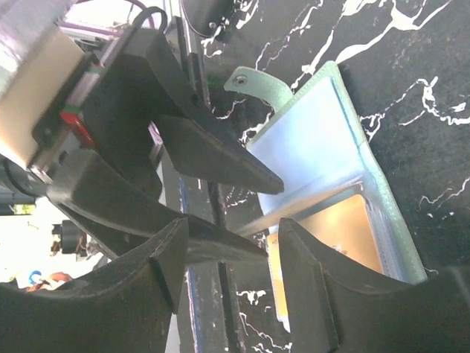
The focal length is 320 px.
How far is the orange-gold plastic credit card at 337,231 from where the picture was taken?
~175 mm
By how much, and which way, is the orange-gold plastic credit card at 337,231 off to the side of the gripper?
right 63 mm
